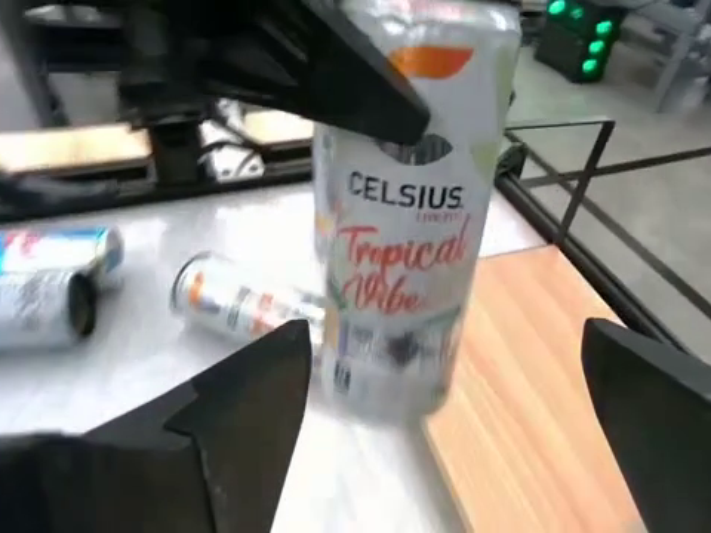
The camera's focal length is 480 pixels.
1. Nudging the slim blue canned beverage seen at (17, 250) so it sits further from the image's vertical centre line means moving it which way, left or right? Format: JSON
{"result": "left"}
2. Is there more horizontal room between the silver aluminium can seen at (11, 311) and the right edge of the photo than between it and the left edge? Format: JSON
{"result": "yes"}
3. Drag the slim blue canned beverage seen at (17, 250) horizontally toward the nearest side edge of the frame. Which of its sides is at the front, right or left? Format: JSON
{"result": "left"}
